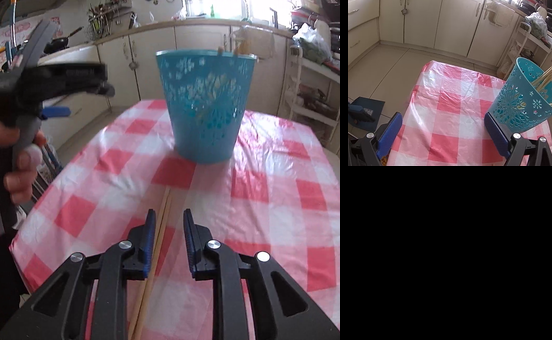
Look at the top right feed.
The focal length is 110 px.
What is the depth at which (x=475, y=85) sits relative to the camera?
32.0 centimetres

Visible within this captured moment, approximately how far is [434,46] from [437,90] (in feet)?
3.108

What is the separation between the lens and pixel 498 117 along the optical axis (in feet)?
0.605

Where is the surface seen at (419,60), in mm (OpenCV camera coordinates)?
(-313, -237, 1054)

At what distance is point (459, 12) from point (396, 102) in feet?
3.036

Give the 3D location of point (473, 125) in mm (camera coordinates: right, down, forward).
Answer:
(54, 96, 227)

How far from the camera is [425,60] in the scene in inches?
42.18

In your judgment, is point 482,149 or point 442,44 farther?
point 442,44

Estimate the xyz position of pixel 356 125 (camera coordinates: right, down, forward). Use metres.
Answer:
(-0.552, 0.255, 0.411)

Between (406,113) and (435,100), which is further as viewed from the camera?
(435,100)

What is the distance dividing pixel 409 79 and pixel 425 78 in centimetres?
62.1

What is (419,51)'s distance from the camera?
1.159 metres

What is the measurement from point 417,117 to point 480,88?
7.88 inches

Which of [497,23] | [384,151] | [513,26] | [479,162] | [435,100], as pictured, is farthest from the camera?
[513,26]

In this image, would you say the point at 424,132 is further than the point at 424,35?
No

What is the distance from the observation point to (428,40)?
106.6 centimetres

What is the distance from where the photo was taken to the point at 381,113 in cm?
58.4

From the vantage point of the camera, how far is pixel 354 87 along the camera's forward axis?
0.632 m

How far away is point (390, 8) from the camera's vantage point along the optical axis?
2.591 ft

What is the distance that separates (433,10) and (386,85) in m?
0.792

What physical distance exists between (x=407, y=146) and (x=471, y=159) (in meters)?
0.127

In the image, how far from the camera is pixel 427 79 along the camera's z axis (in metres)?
0.287

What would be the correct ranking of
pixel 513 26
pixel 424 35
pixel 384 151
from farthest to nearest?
pixel 424 35 > pixel 513 26 > pixel 384 151
